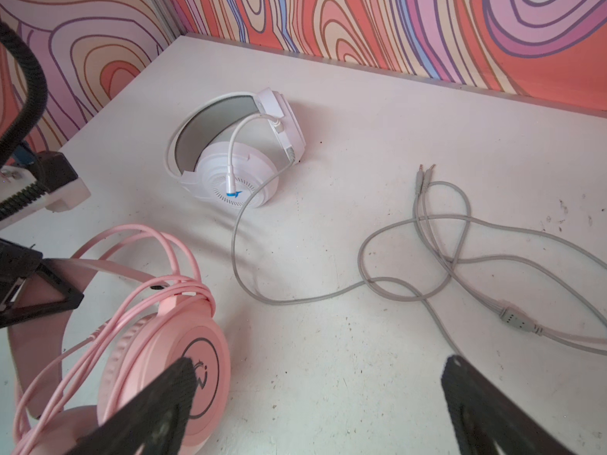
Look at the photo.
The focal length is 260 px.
If someone said the pink over-ear headset is farther from the camera than the white headphones, would they be right or wrong?
Answer: wrong
Treating the picture as a map oriented with north at the top, which is further south: the pink over-ear headset or the white headphones?
Answer: the pink over-ear headset
Was the camera aimed too far left to have the pink over-ear headset centred?
Answer: no
Scanning the photo from its right edge to its left, does the centre come before or after the pink over-ear headset?
Answer: before
